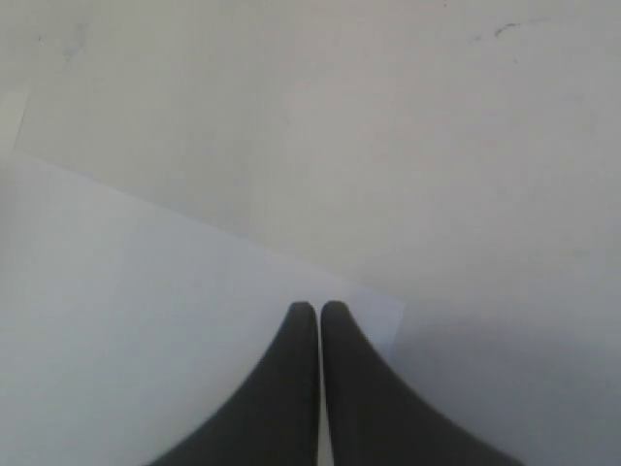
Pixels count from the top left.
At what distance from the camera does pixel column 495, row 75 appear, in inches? 5.3 in.
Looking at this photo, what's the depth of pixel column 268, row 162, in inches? It's 6.3 in away.
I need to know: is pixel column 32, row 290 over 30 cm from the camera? No.
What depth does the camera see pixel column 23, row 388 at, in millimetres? About 179 mm from the camera.
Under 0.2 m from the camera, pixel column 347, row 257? Yes.
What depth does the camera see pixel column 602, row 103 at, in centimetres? About 12.0 cm.
